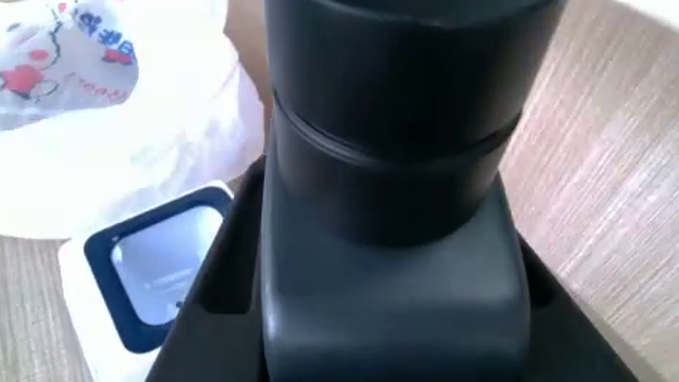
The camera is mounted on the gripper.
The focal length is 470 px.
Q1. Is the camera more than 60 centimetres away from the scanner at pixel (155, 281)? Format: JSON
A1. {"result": false}

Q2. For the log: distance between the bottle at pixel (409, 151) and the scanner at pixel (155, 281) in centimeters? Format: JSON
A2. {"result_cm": 23.0}

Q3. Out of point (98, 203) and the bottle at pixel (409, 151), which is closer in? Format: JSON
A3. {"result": "bottle at pixel (409, 151)"}

